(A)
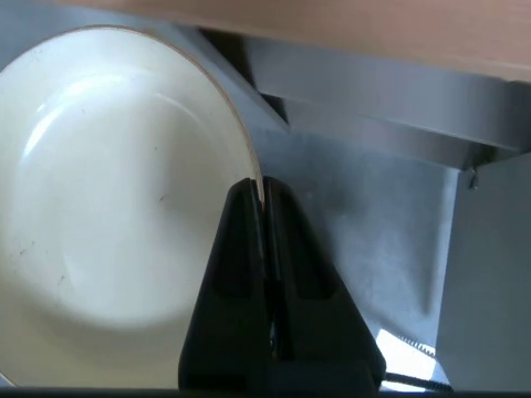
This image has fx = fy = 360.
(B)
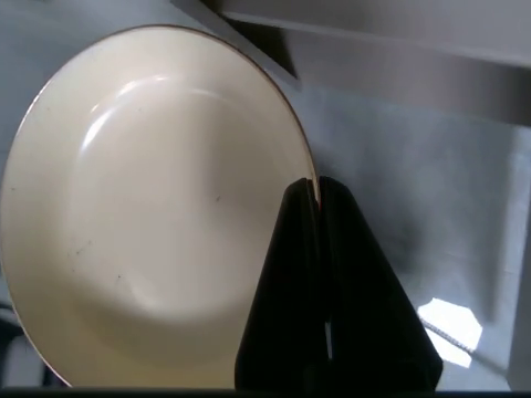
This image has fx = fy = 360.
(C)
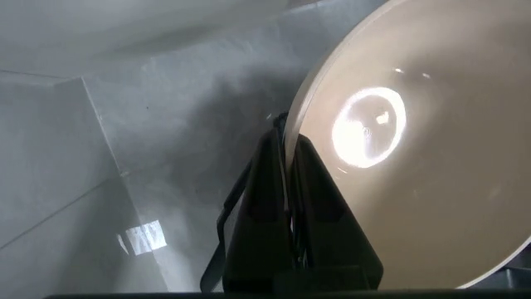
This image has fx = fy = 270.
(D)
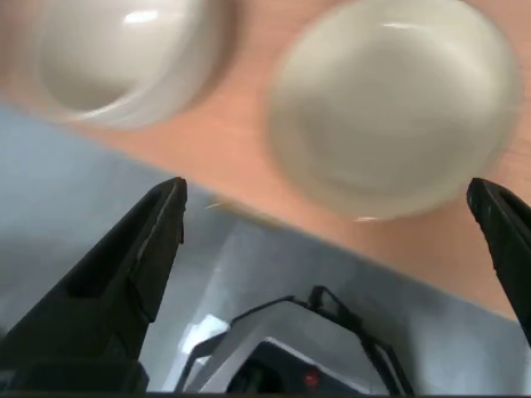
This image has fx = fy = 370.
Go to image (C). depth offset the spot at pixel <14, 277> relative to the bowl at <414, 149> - 16.8cm
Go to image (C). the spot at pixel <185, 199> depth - 67.9cm
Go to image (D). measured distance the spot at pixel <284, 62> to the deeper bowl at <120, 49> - 15.9cm
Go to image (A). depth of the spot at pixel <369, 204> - 94.9cm
